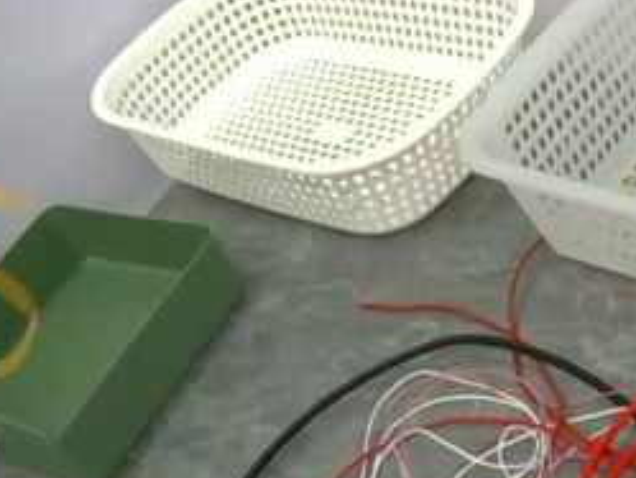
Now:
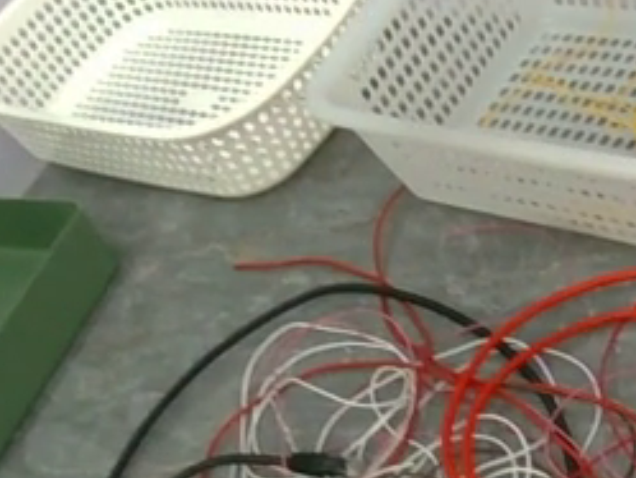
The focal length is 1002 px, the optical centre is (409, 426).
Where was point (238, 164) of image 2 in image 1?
[375, 203]
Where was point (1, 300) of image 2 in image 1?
[122, 316]
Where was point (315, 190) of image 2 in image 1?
[449, 235]
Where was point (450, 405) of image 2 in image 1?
[583, 473]
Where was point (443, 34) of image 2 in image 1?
[596, 89]
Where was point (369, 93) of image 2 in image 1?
[519, 144]
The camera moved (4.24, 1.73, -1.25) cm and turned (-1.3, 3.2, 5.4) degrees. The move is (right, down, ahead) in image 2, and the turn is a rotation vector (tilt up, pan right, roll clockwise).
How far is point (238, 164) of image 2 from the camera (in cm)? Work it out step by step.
In image 1: (375, 203)
Lens distortion: small
Corrected for the turn = (375, 203) rotated by (1.3, -3.2, -5.4) degrees = (296, 185)
Shift in x = 296 - 238 = 58 px
Pixels from centre = 296 - 409 = -113 px
Depth = (focal length × move right - pixels from centre × move ahead) / shift = (1002 × 4.24 - (-113) × (-1.25)) / 58 = (4248.48 - 141.25) / 58 = 4107.23 / 58 = 70.8 cm
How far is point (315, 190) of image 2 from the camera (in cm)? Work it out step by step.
In image 1: (449, 235)
Lens distortion: small
Corrected for the turn = (449, 235) rotated by (1.3, -3.2, -5.4) degrees = (374, 211)
Shift in x = 374 - 315 = 59 px
Pixels from centre = 374 - 409 = -35 px
Depth = (focal length × move right - pixels from centre × move ahead) / shift = (1002 × 4.24 - (-35) × (-1.25)) / 59 = (4248.48 - 43.75) / 59 = 4204.73 / 59 = 71.3 cm
